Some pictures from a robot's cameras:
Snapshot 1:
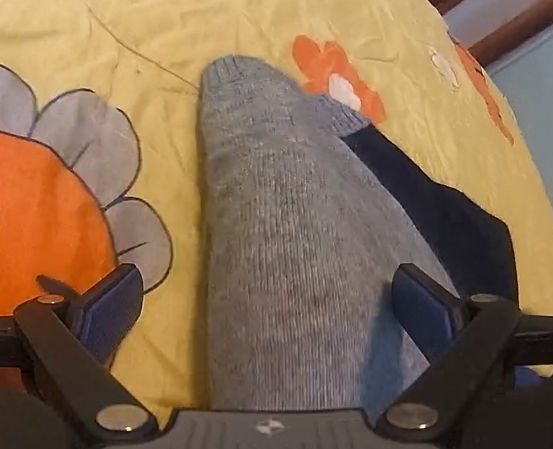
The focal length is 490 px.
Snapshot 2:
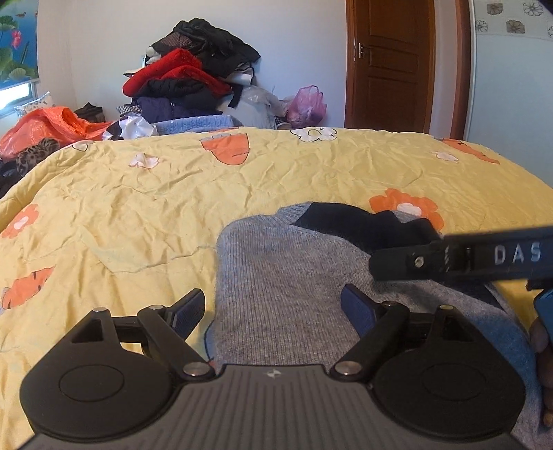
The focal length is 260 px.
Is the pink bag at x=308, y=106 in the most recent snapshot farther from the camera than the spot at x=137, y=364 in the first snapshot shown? yes
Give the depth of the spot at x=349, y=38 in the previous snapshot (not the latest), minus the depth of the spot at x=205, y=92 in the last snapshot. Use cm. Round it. -98
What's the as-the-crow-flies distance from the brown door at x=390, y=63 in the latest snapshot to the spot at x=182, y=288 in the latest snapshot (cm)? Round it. 243
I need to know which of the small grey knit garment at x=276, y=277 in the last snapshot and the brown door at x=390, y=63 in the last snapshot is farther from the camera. brown door
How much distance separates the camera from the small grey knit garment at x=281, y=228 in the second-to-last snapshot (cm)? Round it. 15
